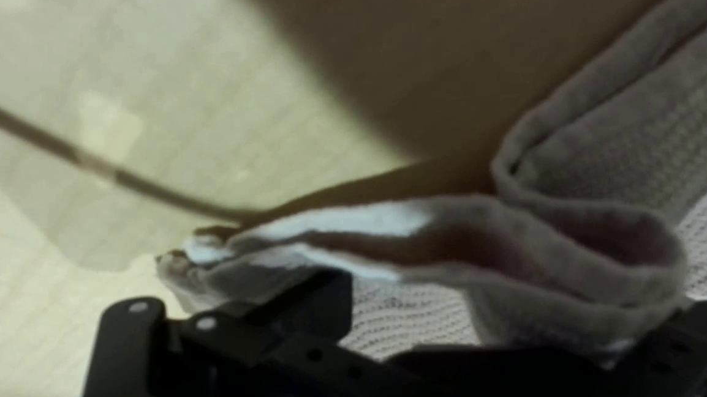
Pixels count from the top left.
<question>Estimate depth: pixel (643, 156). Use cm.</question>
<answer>10.2 cm.</answer>
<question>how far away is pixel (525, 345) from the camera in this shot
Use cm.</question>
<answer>10.0 cm.</answer>
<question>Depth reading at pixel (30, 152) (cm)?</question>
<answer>10.2 cm.</answer>
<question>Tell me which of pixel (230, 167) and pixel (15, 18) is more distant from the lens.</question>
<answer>Pixel (230, 167).</answer>
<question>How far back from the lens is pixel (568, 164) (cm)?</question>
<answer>10.4 cm.</answer>
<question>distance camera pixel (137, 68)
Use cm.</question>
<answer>9.6 cm.</answer>
